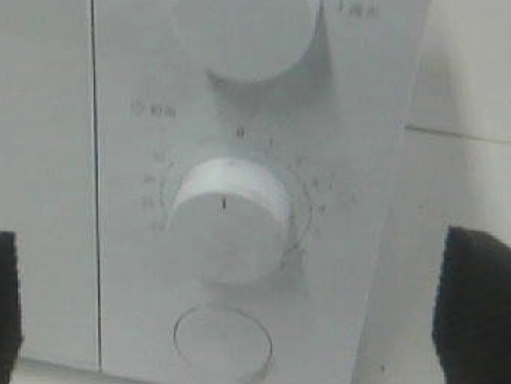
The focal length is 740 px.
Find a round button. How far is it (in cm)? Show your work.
Position in the image: (223, 341)
Edge pixels: (179, 322), (268, 366)
Span in the image = sqrt((268 - 179)**2 + (366 - 322)**2) = 99 px
Physical span ~ 3.7 cm
Depth = focal length * physical span / span in the image = 740 * 3.7 / 99 = 27.7 cm
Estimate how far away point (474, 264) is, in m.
0.10
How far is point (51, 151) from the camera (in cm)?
24.4
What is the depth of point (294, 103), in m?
0.22
